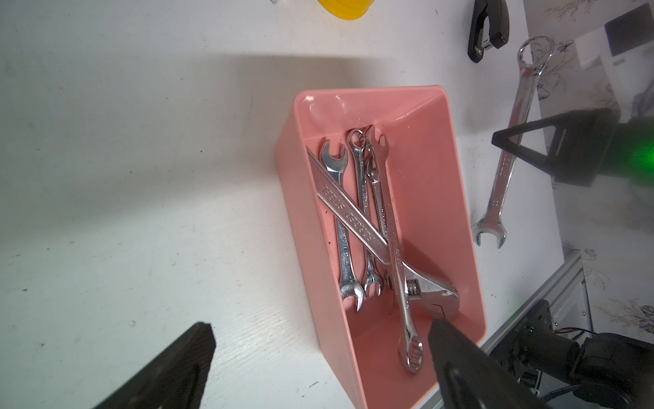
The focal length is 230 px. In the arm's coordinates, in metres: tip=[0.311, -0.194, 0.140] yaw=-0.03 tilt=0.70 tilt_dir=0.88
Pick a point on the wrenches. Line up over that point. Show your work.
Wrenches: at (361, 220)
Going straight down, the gripper lands at: (259, 268)
Offset right in the picture ≈ 0.097 m
Offset up in the picture ≈ 0.041 m
Picture right, in the arm's axes = (cos(yaw), sin(yaw)) = (cos(-0.03), sin(-0.03)) = (1.000, -0.030)
Picture up, in the arm's axes = (-sin(yaw), cos(yaw)) = (0.030, 1.000)
Move = offset right · picture right + offset up · picture up = 0.097 · (1.000, -0.030) + 0.041 · (0.030, 1.000) = (0.098, 0.038) m
Target = tip + move = (0.311, -0.194) + (0.098, 0.038) = (0.409, -0.156) m
Length of the move = √(0.098² + 0.038²) = 0.105 m
Lined up already (within 0.02 m)? 0.105 ≥ 0.02, so no
